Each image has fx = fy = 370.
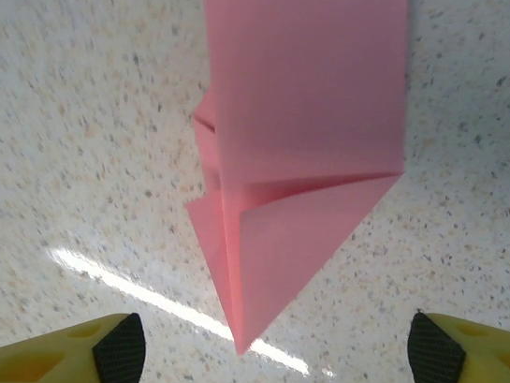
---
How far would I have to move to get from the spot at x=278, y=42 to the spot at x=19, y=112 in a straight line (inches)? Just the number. 6.0
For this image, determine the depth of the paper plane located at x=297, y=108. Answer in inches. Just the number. 7.6
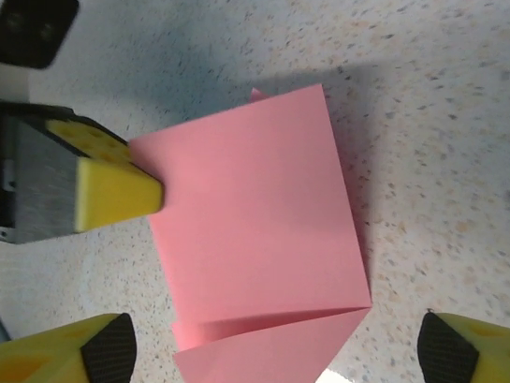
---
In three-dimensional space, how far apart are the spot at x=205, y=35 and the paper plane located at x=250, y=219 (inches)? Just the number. 6.7
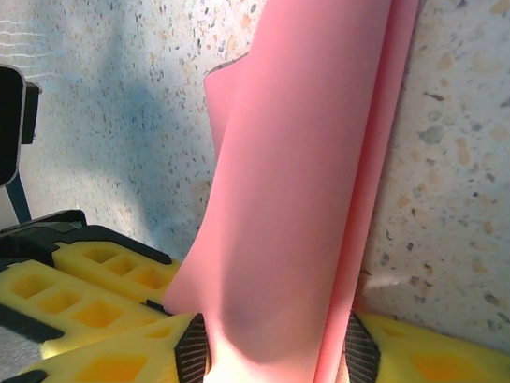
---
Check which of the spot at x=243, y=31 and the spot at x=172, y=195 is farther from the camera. spot at x=172, y=195
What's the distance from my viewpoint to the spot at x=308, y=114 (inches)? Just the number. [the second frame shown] 6.3
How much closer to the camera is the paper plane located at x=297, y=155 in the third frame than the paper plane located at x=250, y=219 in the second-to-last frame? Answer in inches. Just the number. 3.5
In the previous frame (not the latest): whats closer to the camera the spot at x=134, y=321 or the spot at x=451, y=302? spot at x=451, y=302
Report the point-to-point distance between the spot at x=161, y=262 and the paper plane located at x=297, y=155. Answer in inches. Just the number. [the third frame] 2.9
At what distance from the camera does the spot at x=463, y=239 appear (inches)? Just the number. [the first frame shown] 7.6
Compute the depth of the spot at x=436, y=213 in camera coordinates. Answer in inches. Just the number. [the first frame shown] 7.6
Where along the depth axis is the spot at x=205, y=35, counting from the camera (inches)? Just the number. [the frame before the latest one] 10.9
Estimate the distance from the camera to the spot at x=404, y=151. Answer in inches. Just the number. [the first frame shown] 7.6
